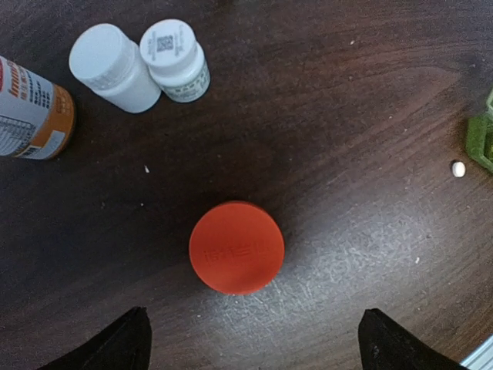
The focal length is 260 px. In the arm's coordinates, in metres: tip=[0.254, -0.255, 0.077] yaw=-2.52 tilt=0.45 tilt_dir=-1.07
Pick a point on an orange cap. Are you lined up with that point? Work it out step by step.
Orange cap: pixel (236, 242)
Where the gripper would land: (251, 291)
Offset right in the picture: about -0.008 m
Offset up in the picture: about 0.028 m
Picture right, in the arm's axes = (cos(yaw), sin(yaw)) = (cos(-2.52), sin(-2.52)) = (-0.813, -0.582)
Picture up, in the arm's axes = (-sin(yaw), cos(yaw)) = (0.582, -0.813)
Move = offset right * picture right + offset up * picture up = -0.008 * (-0.813, -0.582) + 0.028 * (0.582, -0.813) = (0.023, -0.018) m
New position = tip + move = (0.254, -0.255) + (0.023, -0.018) = (0.277, -0.273) m
Length of the move = sqrt(0.023^2 + (-0.018)^2) = 0.029 m
Lined up (within 0.02 m)? 0.029 >= 0.02, so no
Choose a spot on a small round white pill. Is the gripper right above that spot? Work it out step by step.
Small round white pill: pixel (457, 167)
Where the gripper would land: (251, 291)
Offset right in the picture: about 0.156 m
Offset up in the picture: about 0.075 m
Picture right, in the arm's axes = (cos(yaw), sin(yaw)) = (cos(-2.52), sin(-2.52)) = (-0.813, -0.582)
Picture up, in the arm's axes = (-sin(yaw), cos(yaw)) = (0.582, -0.813)
Move = offset right * picture right + offset up * picture up = 0.156 * (-0.813, -0.582) + 0.075 * (0.582, -0.813) = (-0.083, -0.152) m
New position = tip + move = (0.254, -0.255) + (-0.083, -0.152) = (0.171, -0.407) m
Length of the move = sqrt((-0.083)^2 + (-0.152)^2) = 0.173 m
Lined up (within 0.02 m)? 0.173 >= 0.02, so no
